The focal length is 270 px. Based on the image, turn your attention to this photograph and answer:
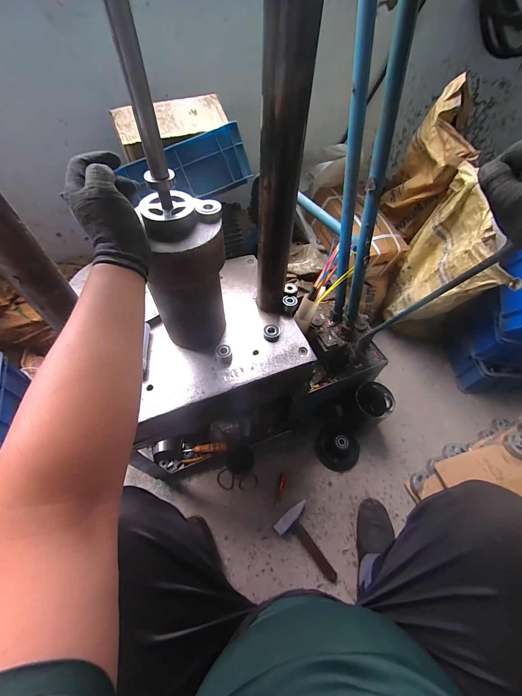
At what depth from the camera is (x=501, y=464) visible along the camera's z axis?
2.723 ft

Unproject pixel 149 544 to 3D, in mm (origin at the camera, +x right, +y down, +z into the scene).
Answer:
(-155, 273, 374)

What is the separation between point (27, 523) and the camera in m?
0.17

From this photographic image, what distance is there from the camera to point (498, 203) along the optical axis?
28.7 centimetres

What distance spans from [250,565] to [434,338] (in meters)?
1.07

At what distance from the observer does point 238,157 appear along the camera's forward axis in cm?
65.4

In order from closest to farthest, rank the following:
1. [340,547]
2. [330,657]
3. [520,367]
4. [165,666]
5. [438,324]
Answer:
[330,657] < [165,666] < [340,547] < [520,367] < [438,324]

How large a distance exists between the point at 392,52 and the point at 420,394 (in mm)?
1011

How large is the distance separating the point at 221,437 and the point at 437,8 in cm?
148.8

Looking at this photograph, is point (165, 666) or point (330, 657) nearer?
point (330, 657)

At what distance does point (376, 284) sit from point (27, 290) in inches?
43.21

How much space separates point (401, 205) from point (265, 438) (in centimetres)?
102.0

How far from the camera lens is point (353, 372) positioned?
0.80 meters

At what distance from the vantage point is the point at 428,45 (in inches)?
35.73

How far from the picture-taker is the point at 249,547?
2.486 feet

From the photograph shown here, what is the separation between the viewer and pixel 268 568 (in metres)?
0.73

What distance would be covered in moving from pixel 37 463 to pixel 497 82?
1.96m

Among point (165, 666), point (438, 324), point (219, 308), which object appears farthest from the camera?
point (438, 324)

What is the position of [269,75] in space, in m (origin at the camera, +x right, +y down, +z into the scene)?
(0.011, -0.328, 0.324)

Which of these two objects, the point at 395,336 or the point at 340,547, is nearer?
the point at 340,547

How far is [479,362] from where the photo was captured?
3.180 feet

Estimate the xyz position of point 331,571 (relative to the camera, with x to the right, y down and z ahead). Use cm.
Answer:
(18.9, 60.4, 72.5)

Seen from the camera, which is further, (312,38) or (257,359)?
(257,359)
